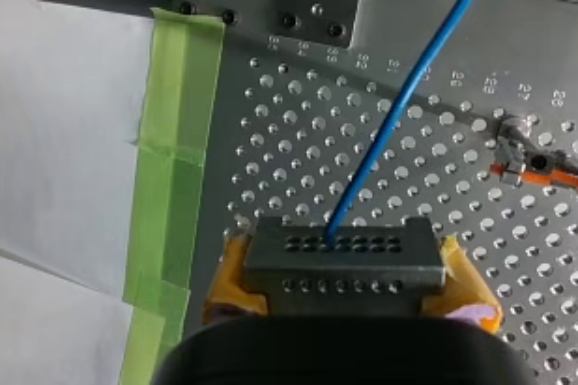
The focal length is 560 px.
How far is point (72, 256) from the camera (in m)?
0.429
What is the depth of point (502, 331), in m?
0.368
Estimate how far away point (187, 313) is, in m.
0.416
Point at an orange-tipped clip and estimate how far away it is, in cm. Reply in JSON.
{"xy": [560, 178], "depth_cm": 18.9}
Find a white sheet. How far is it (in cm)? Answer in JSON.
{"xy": [42, 62], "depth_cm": 40.6}
